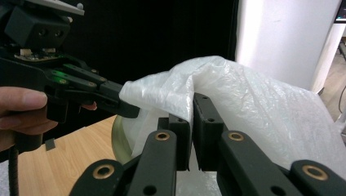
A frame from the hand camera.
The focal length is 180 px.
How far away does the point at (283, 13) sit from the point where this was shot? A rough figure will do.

5 feet

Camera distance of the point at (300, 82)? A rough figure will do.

5 feet

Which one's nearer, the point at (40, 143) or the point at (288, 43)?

the point at (40, 143)

